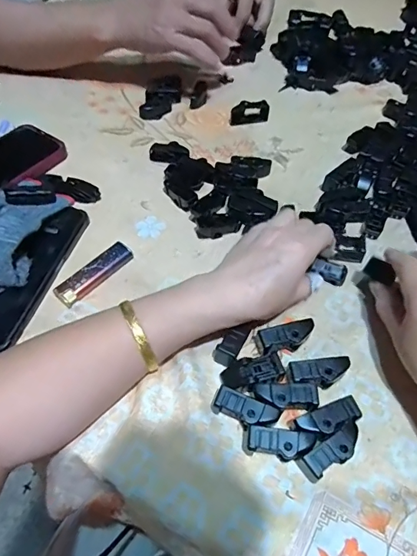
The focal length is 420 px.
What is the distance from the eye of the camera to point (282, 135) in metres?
0.523

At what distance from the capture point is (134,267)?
0.405 meters

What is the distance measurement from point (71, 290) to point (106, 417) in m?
0.121

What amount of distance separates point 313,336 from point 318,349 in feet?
0.045

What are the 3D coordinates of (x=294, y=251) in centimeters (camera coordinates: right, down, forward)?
(6.9, -2.2, 33.5)

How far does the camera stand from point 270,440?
29.6cm

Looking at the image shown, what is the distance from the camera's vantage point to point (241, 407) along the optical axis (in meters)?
0.310

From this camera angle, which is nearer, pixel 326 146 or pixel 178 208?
pixel 178 208

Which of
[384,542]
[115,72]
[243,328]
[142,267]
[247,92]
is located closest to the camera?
[384,542]

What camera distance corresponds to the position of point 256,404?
1.020 ft

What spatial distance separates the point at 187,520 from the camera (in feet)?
0.938

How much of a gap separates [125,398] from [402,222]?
0.331 metres

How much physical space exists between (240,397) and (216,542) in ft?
0.315

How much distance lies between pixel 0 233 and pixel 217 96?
34.8cm

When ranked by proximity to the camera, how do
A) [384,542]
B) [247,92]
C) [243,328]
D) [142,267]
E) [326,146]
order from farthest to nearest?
1. [247,92]
2. [326,146]
3. [142,267]
4. [243,328]
5. [384,542]

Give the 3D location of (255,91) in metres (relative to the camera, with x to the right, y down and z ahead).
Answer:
(0.065, -0.259, 0.578)

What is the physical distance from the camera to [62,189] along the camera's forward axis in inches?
17.24

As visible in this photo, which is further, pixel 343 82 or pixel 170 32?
pixel 343 82

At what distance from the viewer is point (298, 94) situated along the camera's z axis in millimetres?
577

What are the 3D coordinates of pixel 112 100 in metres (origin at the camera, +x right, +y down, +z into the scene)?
(-0.131, -0.241, 0.564)

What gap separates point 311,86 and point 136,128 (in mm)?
254

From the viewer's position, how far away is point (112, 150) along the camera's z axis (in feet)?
1.650

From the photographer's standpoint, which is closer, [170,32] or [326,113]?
[170,32]
